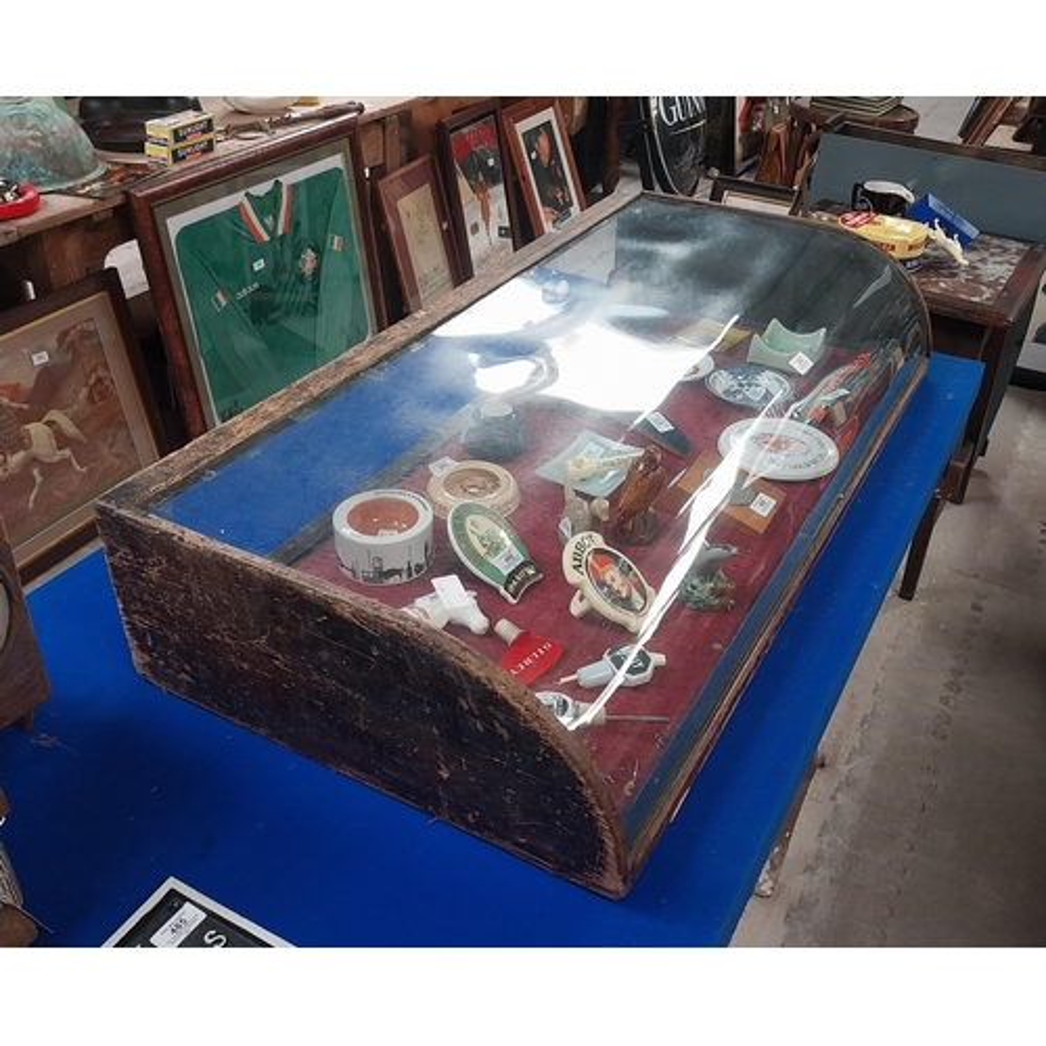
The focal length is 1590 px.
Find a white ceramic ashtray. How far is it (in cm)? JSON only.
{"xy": [383, 536], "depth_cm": 217.2}
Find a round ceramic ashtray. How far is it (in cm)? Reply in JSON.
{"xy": [781, 448], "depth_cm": 252.9}
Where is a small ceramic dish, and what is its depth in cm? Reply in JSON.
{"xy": [473, 488], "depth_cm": 237.3}
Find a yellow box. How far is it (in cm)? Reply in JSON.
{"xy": [178, 151], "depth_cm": 323.7}
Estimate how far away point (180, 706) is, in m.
2.17
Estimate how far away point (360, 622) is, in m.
1.89
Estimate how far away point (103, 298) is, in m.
3.19
